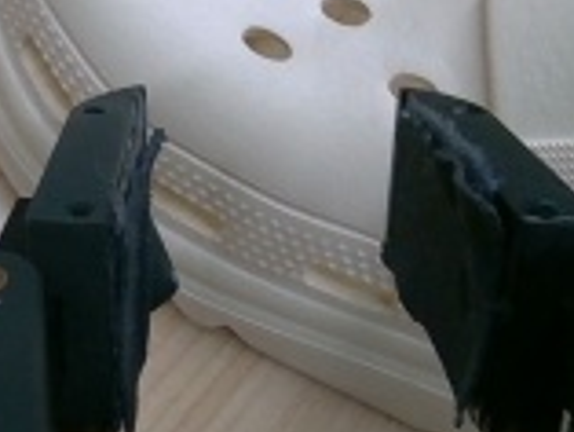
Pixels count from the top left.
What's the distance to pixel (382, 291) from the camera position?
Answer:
It's roughly 153 mm from the lens.
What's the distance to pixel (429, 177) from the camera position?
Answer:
It's roughly 96 mm from the lens.
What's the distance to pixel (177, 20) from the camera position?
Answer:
It's roughly 141 mm from the lens.
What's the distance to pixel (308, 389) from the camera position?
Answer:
It's roughly 193 mm from the lens.
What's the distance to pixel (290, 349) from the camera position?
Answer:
It's roughly 180 mm from the lens.
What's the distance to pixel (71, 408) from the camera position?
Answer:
It's roughly 80 mm from the lens.
